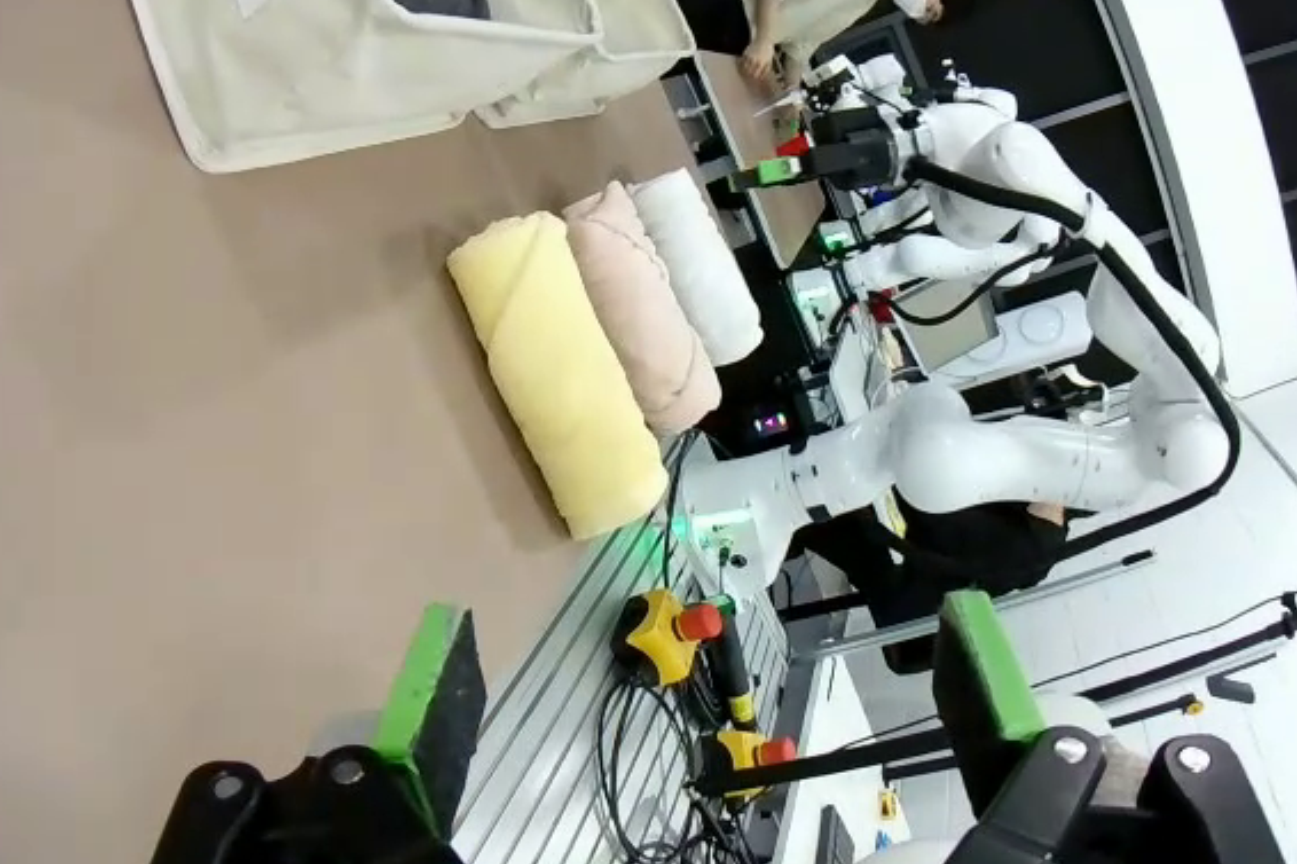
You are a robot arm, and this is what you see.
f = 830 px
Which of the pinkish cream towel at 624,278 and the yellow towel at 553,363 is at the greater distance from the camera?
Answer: The pinkish cream towel
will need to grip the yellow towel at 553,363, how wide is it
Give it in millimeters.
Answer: ~79 mm
